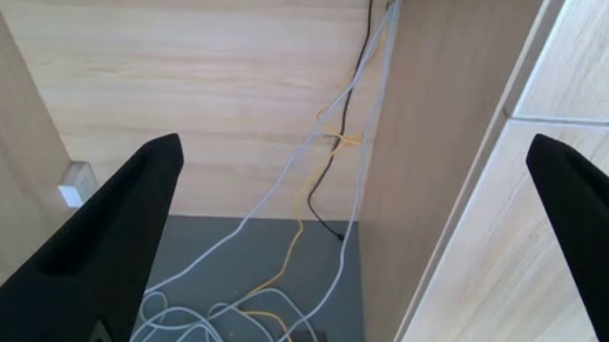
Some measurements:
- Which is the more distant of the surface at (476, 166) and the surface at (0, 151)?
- The surface at (0, 151)
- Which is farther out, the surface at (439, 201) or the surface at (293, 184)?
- The surface at (293, 184)
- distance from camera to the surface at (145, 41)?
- 930 mm
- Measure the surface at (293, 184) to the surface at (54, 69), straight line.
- 588 mm
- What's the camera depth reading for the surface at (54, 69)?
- 988 mm
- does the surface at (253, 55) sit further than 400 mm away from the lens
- Yes
